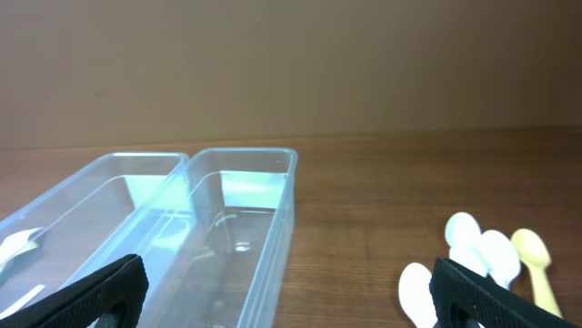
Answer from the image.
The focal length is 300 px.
the white spoon at pixel 497,251 end-to-end length: 5.5 cm
the white spoon at pixel 497,251 real width: 3.4 cm
the yellow spoon at pixel 526,240 depth estimate: 31.8 cm
